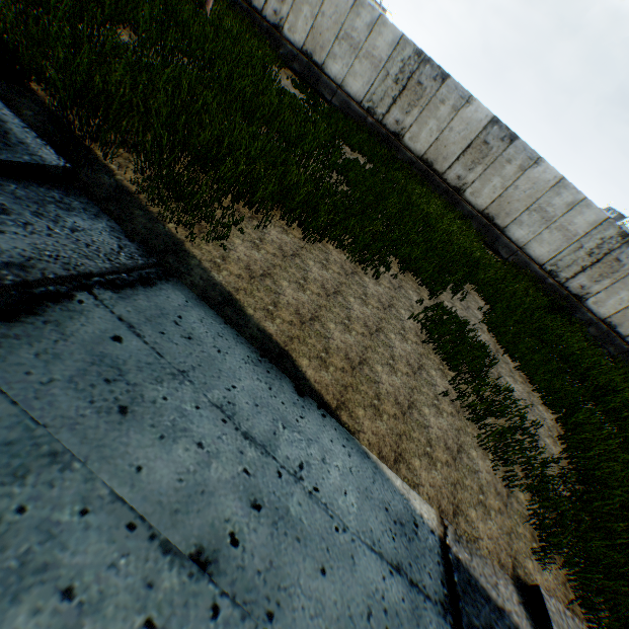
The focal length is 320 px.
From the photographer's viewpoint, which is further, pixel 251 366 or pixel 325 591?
pixel 251 366

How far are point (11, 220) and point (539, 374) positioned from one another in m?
10.3

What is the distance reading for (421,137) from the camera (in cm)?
1426

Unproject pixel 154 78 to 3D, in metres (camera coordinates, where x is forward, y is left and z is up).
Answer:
(6.18, 3.07, 4.53)

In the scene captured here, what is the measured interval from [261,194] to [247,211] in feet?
1.28

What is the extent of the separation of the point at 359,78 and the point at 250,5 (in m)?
6.10

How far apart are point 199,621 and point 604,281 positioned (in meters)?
18.2

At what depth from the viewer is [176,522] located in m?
2.00

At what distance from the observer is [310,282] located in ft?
18.1

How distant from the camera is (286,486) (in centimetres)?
276

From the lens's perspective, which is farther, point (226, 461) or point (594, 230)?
point (594, 230)

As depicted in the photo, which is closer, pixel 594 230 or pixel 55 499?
pixel 55 499

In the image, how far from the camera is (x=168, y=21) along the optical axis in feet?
29.3

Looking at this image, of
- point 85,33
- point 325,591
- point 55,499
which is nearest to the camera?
point 55,499

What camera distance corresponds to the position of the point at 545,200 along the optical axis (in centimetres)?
1350

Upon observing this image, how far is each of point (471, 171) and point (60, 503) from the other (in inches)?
650

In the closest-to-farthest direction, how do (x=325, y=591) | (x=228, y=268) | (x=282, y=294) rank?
(x=325, y=591)
(x=228, y=268)
(x=282, y=294)

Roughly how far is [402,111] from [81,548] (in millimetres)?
16793

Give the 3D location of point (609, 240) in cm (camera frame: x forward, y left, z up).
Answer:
(1326, -1210, 304)

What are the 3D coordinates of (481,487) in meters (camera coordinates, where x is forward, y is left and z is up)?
(4.73, -2.43, -2.51)

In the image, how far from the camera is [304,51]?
14.6 metres

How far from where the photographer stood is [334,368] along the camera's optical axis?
4.56m

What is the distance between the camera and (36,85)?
4.74 metres
